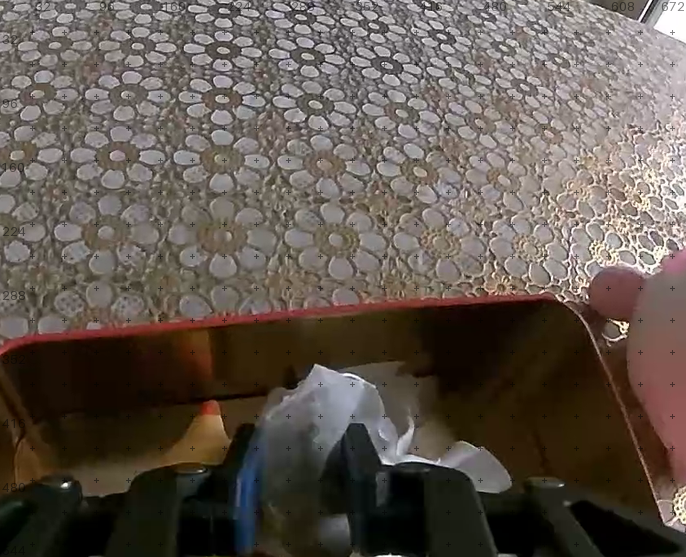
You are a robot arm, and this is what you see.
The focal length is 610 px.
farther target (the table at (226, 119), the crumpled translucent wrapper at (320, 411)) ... The table
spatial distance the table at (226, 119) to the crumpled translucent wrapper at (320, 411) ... 19.4 cm
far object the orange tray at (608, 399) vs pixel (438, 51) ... Pixel (438, 51)
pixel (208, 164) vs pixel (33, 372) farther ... Pixel (208, 164)
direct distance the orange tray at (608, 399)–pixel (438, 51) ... 27.6 cm
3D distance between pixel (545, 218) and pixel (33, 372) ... 25.3 cm
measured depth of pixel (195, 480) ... 9.6 cm
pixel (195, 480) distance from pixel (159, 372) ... 8.0 cm
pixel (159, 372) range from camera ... 17.0 cm
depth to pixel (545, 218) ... 30.7 cm
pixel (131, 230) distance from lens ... 24.1 cm
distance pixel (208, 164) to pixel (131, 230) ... 5.2 cm
